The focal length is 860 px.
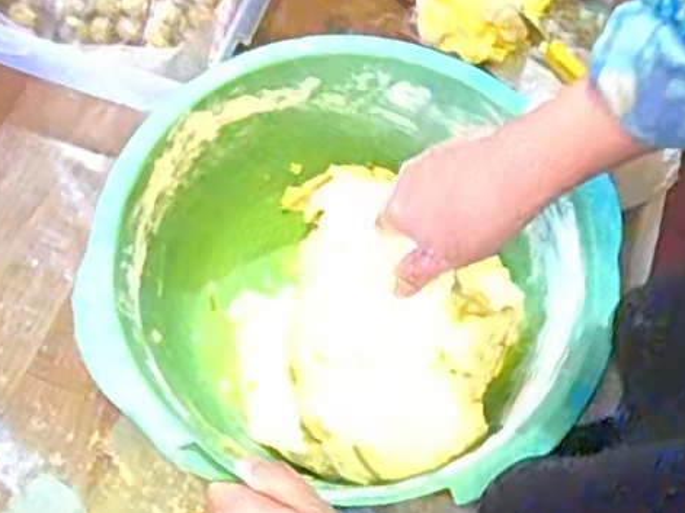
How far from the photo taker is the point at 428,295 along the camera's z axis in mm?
514

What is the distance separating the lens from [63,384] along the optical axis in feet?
1.84

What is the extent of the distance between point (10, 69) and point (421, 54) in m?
0.31

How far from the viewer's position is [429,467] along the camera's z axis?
48.0 cm

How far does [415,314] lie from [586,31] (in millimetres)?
328

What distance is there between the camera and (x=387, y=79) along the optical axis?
0.55 meters

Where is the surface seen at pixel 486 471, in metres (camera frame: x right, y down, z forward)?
(0.076, 0.114, 0.457)

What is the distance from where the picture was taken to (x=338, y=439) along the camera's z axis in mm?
500

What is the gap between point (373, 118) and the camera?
22.67 inches

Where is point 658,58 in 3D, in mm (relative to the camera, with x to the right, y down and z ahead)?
(126, -79, 346)

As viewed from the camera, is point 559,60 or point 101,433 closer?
point 101,433

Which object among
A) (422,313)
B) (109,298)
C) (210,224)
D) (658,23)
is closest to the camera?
(658,23)

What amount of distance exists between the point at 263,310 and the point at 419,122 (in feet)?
0.53

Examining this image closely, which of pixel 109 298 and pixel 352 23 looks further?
pixel 352 23

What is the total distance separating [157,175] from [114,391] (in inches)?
5.49

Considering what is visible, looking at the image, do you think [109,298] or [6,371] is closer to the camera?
[109,298]

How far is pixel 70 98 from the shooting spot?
64.6 centimetres

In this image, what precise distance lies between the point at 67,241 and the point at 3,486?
0.17 metres

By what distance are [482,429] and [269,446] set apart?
0.13 m

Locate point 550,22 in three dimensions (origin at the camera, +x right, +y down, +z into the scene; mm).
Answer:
(168, -189, 700)

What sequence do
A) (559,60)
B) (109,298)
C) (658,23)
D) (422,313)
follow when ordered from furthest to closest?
(559,60) > (422,313) > (109,298) > (658,23)

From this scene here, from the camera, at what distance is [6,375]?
1.829 feet

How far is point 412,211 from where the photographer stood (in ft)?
1.52
